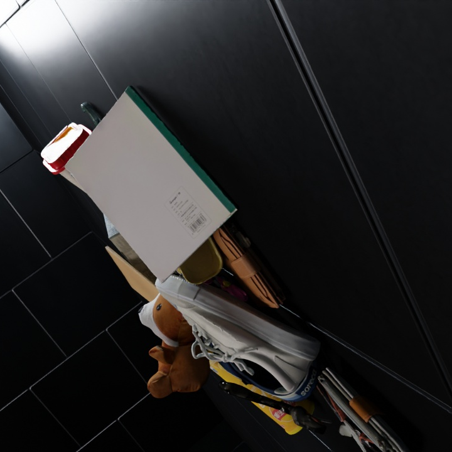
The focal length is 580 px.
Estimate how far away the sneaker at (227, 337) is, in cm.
77.9
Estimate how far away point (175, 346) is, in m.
0.86
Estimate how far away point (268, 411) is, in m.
0.97
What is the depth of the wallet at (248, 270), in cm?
76.4
